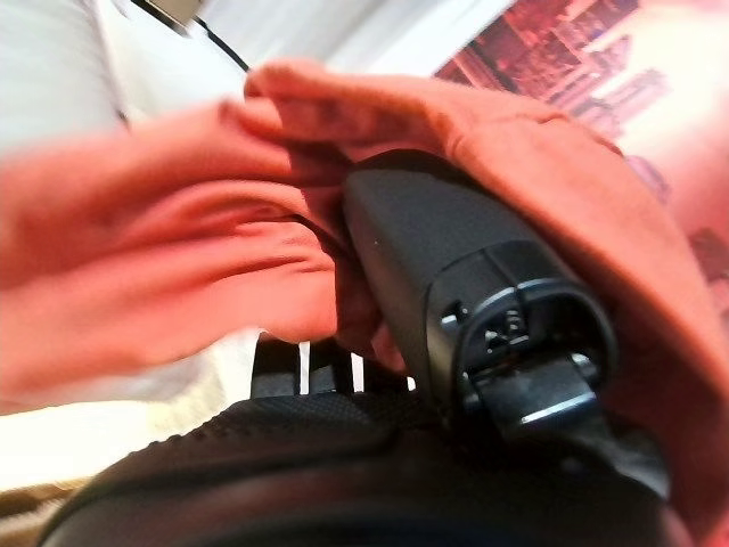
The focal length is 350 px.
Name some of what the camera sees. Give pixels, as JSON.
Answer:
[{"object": "red cloth", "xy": [171, 251]}]

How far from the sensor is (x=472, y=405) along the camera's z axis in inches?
2.10
